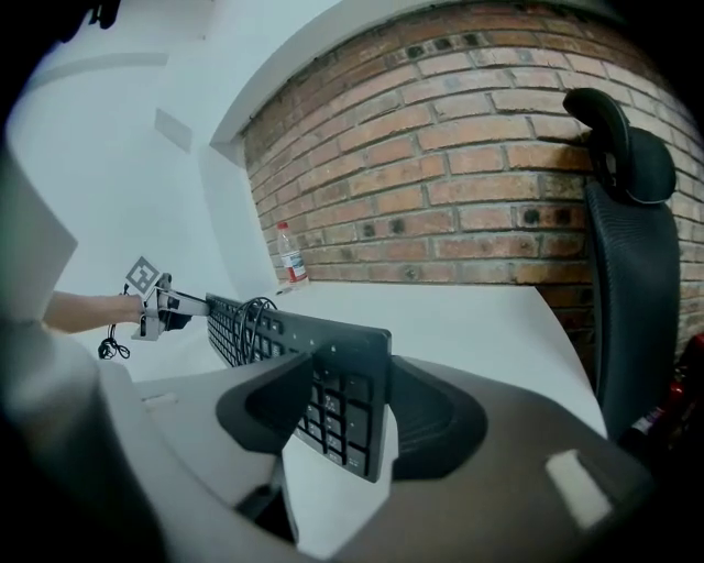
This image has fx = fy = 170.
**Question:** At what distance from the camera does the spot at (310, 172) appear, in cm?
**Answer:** 44.1 cm.

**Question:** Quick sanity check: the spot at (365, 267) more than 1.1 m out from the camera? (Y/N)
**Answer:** N.

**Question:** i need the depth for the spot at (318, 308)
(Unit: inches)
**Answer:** 15.7 in.

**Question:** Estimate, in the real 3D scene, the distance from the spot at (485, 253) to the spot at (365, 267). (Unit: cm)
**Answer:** 30.0 cm.

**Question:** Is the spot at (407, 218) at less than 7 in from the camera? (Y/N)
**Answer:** N.

